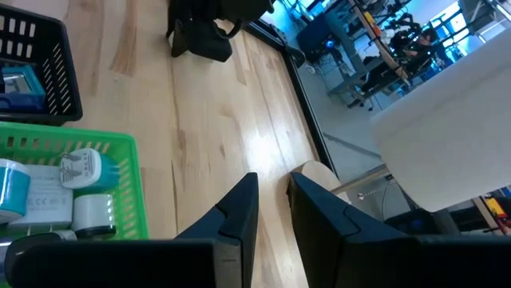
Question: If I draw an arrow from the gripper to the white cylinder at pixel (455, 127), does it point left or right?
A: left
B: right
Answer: B

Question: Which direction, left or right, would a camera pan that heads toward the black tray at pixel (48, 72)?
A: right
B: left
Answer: B

